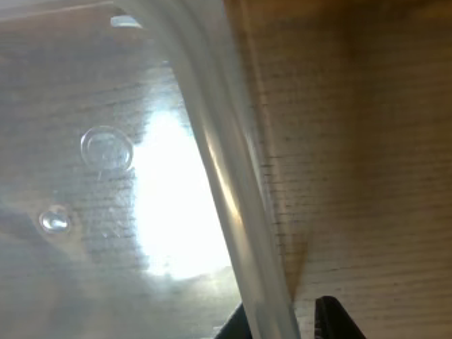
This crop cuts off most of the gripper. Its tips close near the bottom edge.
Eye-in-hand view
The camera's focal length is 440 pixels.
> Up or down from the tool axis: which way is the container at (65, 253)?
down
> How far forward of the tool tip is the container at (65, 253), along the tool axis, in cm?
8.4
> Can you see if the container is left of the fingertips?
yes
